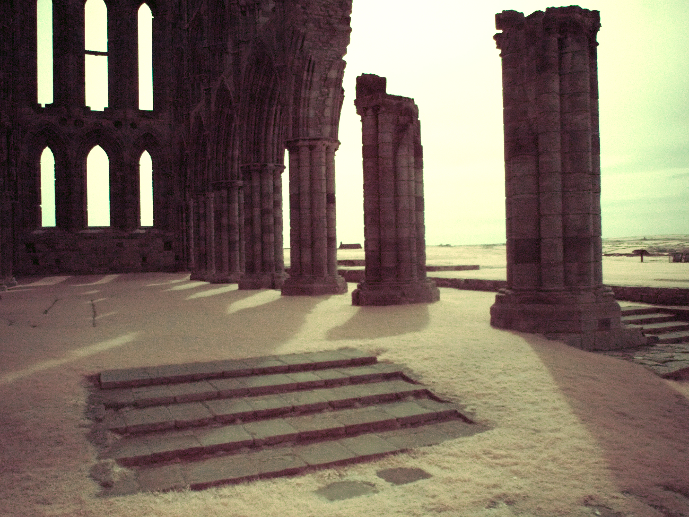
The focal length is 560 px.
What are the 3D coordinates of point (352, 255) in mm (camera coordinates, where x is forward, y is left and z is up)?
(34988, -521, 204)

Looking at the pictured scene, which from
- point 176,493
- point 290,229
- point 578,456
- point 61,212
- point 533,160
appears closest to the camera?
point 176,493

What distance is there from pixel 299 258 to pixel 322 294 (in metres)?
1.18

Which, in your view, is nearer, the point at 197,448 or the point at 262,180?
the point at 197,448

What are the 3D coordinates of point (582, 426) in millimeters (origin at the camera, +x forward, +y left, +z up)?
(4365, -1837, -1298)

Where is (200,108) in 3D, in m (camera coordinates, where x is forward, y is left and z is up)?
(22.36, 5.79, 6.05)

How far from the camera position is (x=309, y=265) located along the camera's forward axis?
46.8 feet

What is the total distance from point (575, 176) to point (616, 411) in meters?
3.63

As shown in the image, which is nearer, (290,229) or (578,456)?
(578,456)

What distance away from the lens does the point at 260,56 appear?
1643 centimetres

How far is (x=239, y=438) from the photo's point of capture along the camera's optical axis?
4.04m

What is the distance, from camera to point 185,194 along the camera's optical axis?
28.1 metres

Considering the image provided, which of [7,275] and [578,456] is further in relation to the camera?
[7,275]

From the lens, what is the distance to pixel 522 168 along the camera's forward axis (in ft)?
24.6

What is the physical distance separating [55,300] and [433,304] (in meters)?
9.39

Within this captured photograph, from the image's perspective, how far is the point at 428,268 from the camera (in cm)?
1949

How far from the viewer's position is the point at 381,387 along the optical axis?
205 inches

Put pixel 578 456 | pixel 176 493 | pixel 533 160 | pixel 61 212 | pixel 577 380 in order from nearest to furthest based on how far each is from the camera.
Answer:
1. pixel 176 493
2. pixel 578 456
3. pixel 577 380
4. pixel 533 160
5. pixel 61 212

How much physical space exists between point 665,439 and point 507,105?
196 inches

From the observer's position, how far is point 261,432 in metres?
4.17

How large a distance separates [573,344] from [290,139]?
9445 millimetres

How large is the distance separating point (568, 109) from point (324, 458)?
578 centimetres

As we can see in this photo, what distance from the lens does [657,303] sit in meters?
9.10
